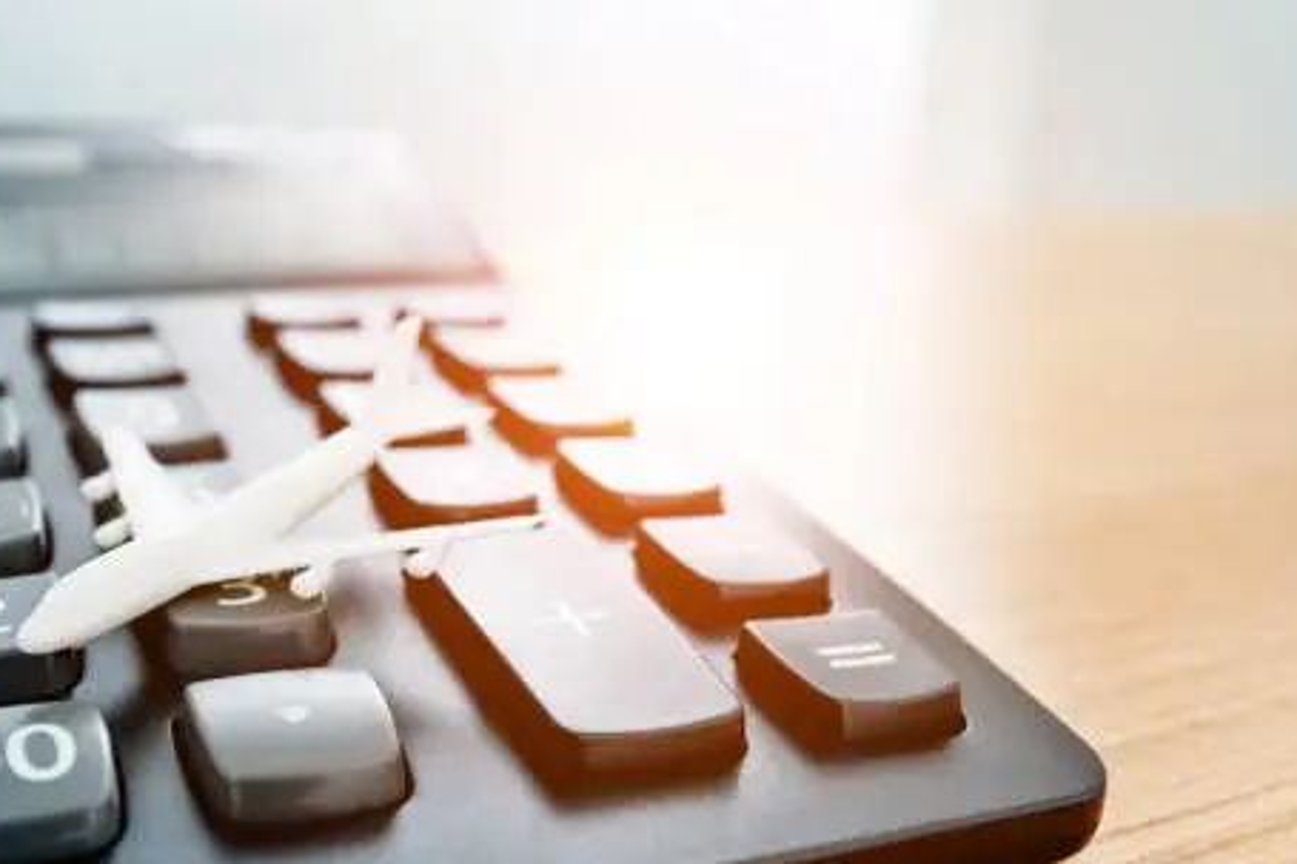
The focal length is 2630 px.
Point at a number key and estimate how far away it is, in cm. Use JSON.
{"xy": [1, 788], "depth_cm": 15.5}
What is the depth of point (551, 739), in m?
0.167
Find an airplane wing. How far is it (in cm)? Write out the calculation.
Pixel: (354, 548)
Opposite edges: (198, 574), (545, 520)
Size in pixels = sqrt((545 - 198)^2 + (574 - 520)^2) = 351 px
Real size: about 2.4 cm
Depth = focal length * real size / size in pixels = 2630 * 2.4 / 351 = 18.0 cm
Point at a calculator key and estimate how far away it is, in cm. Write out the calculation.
Pixel: (582, 654)
Opposite edges: (448, 557), (731, 757)
Size in pixels = sqrt((731 - 448)^2 + (757 - 557)^2) = 347 px
Real size: about 2.3 cm
Depth = focal length * real size / size in pixels = 2630 * 2.3 / 347 = 17.4 cm
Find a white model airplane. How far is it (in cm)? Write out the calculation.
Pixel: (246, 517)
Opposite edges: (18, 631), (486, 414)
Size in pixels = sqrt((486 - 18)^2 + (631 - 414)^2) = 516 px
Real size: about 3.6 cm
Depth = focal length * real size / size in pixels = 2630 * 3.6 / 516 = 18.3 cm
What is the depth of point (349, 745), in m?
0.162
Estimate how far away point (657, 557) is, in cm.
19.3
